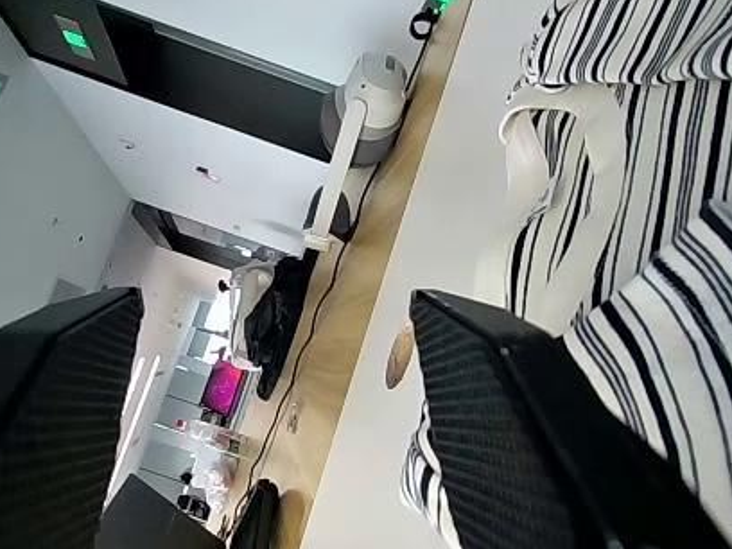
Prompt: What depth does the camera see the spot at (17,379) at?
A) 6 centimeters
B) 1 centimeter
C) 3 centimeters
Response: A) 6 centimeters

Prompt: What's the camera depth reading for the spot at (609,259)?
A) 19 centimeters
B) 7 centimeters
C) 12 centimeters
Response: A) 19 centimeters

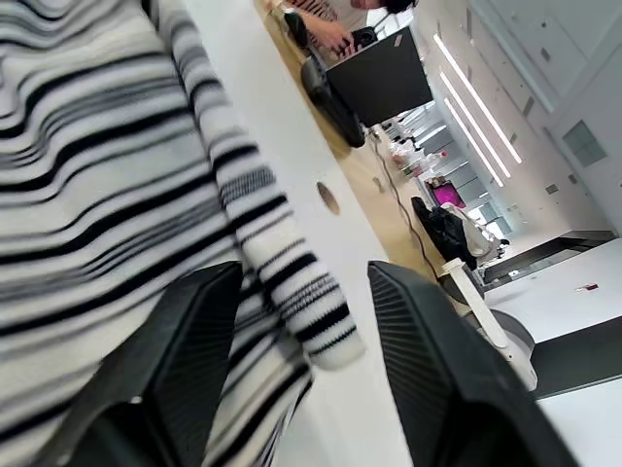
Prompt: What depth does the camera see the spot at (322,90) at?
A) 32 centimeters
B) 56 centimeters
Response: B) 56 centimeters

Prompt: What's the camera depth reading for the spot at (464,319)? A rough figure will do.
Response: 6 centimeters

